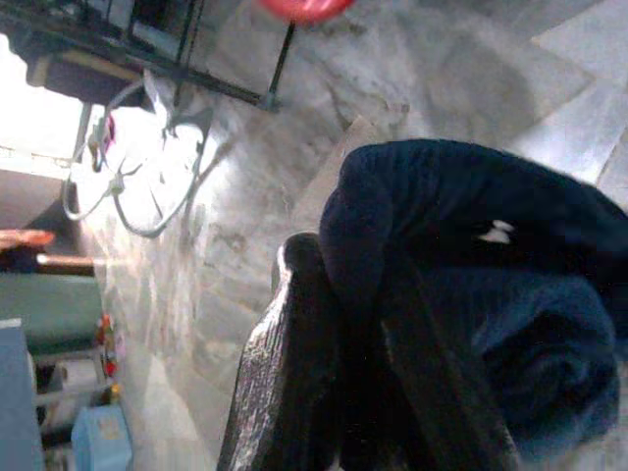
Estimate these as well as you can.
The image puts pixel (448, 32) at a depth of 812 mm.
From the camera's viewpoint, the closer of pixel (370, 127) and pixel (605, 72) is pixel (605, 72).
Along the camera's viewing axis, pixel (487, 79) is 748 mm out.
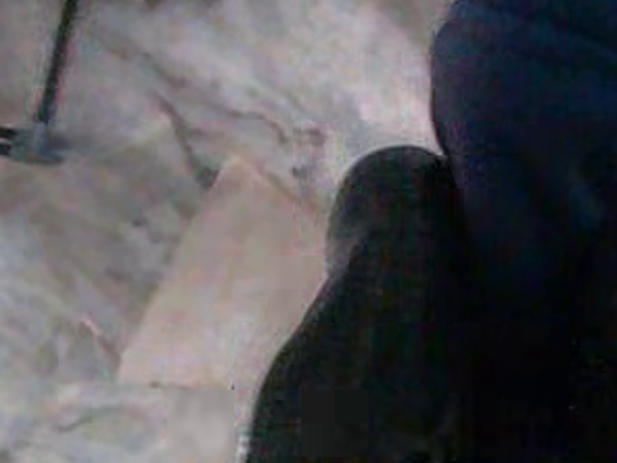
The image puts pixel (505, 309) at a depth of 74 mm.
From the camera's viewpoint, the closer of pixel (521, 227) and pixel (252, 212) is pixel (521, 227).
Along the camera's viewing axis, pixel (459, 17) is 77 mm out.
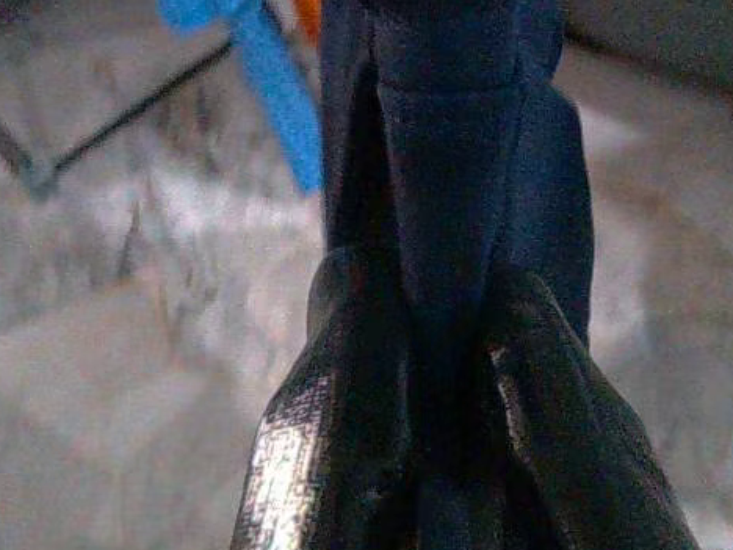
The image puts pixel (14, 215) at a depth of 1179 mm.
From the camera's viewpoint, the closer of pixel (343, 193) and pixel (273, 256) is pixel (343, 193).
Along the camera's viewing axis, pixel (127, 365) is 917 mm out.
